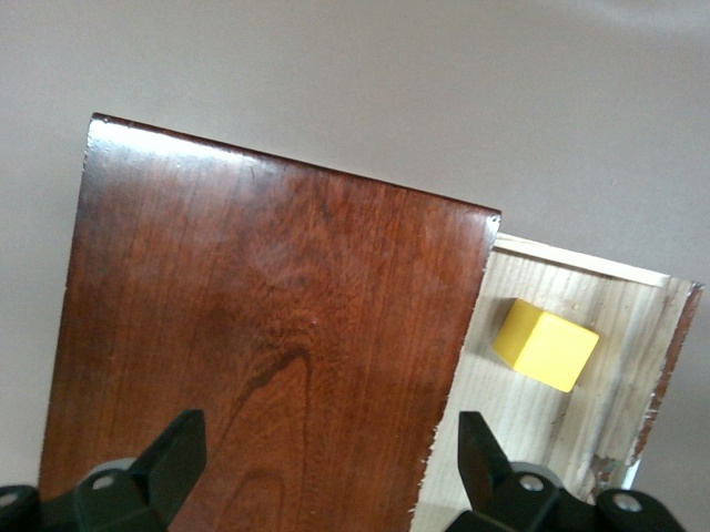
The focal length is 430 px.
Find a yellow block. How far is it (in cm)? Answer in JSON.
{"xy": [544, 346], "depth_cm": 31.3}
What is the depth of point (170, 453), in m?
0.121
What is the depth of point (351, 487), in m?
0.288
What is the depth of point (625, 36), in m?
0.442
